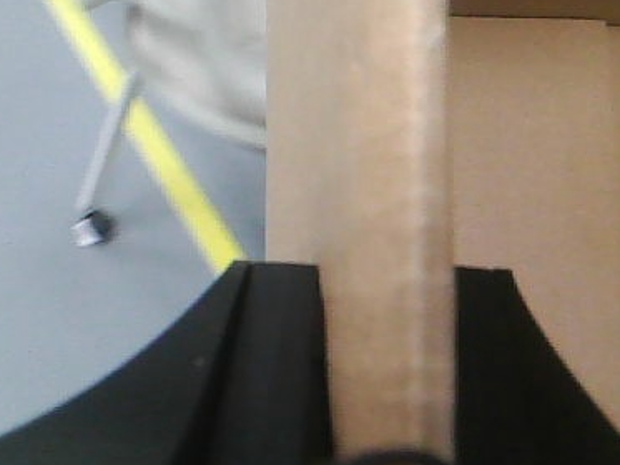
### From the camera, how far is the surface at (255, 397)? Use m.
0.089 meters

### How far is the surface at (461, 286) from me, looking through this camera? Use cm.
10.5 centimeters

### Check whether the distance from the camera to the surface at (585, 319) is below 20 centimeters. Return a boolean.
False

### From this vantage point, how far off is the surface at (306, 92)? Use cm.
14.6 centimeters

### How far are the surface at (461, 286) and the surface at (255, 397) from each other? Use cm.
3.1 centimeters

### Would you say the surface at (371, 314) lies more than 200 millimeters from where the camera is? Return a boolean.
False

